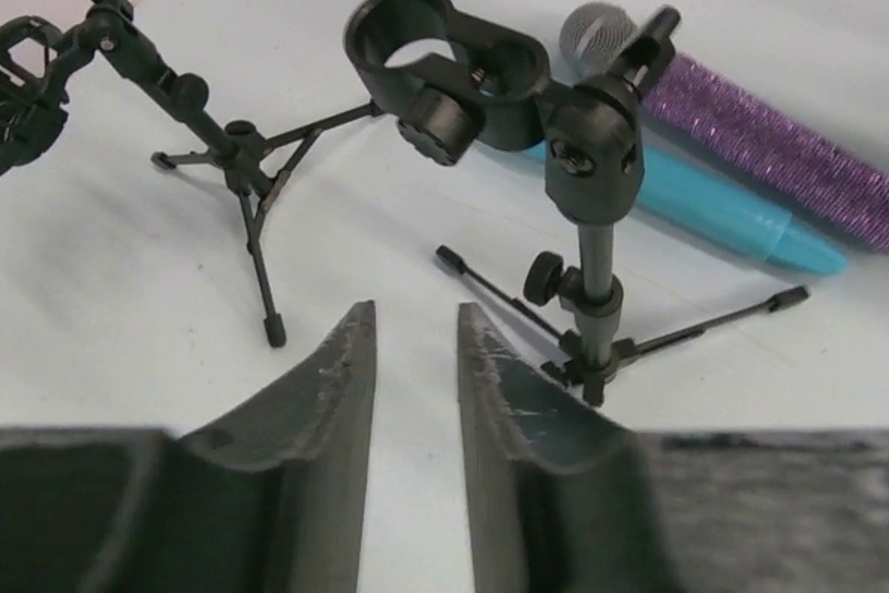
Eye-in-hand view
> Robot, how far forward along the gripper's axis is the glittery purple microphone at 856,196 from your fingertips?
15.9cm
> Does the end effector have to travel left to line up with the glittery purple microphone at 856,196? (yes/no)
No
